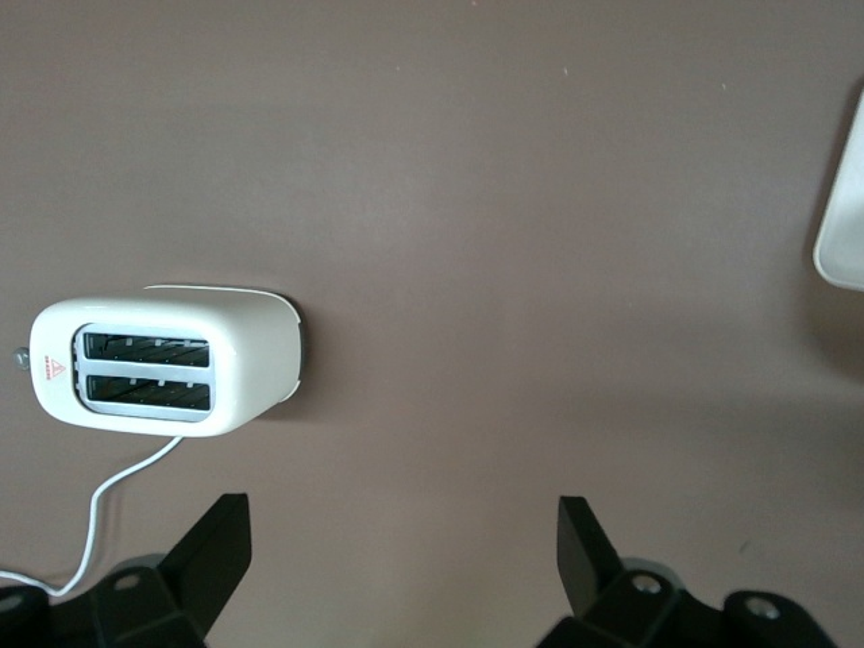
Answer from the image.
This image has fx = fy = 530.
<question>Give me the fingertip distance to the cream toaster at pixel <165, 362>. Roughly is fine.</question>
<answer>Estimated at 17 in.</answer>
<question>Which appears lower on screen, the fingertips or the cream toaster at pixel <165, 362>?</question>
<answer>In the photo, the fingertips appear lower than the cream toaster at pixel <165, 362>.</answer>
